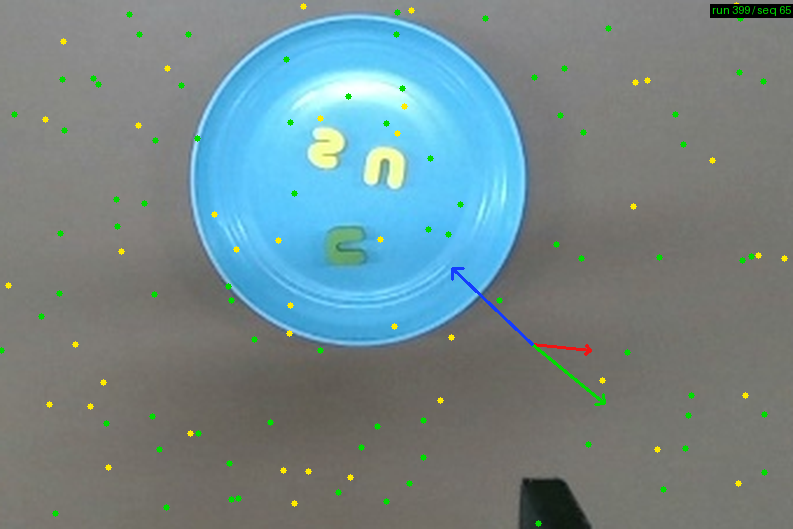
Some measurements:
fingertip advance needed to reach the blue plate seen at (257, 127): 0.392 metres
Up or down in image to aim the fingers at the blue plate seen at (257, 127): up
